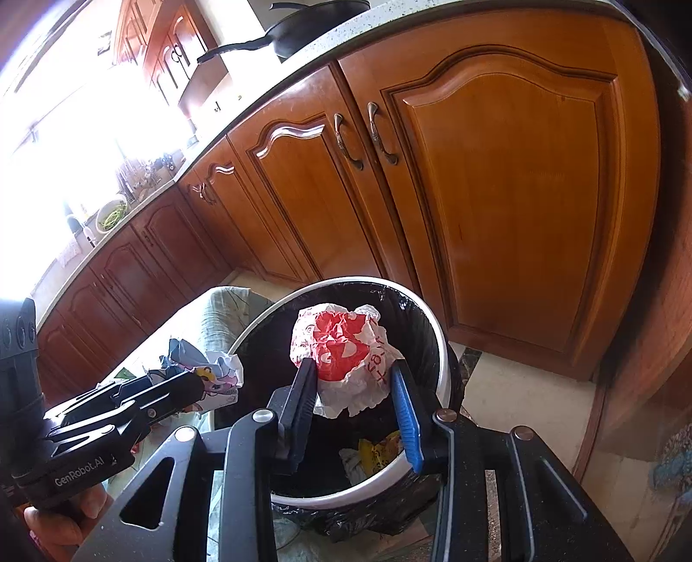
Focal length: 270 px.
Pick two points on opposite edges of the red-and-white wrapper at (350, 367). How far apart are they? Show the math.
True size ≈ 5.8 cm
Endpoints: (323, 303), (368, 407)
Size in the image = sqrt((368 - 323)^2 + (407 - 303)^2) = 113 px
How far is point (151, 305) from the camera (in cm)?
123.4
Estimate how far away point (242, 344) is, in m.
0.243
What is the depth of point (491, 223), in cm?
36.3
